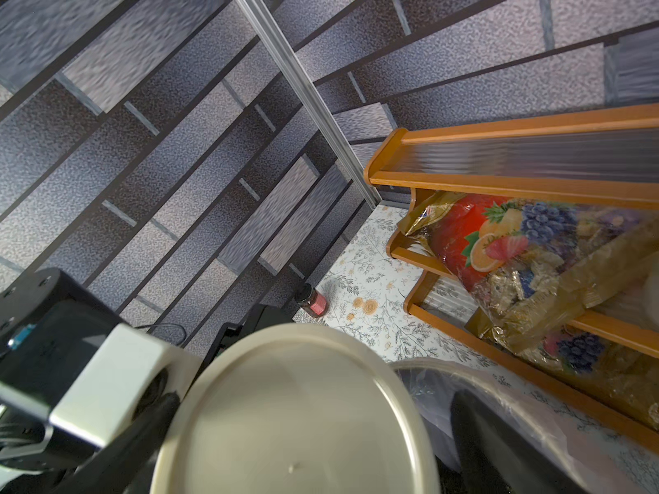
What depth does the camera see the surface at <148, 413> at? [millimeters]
It's 81mm away.
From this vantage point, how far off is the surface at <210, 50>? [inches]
About 23.0in from the camera.
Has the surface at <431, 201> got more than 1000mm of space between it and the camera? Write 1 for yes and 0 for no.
0
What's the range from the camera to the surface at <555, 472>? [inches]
I'd say 2.6in.
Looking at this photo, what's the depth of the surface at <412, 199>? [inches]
Looks like 20.2in.
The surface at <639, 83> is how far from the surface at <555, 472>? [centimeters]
About 48.1cm apart.
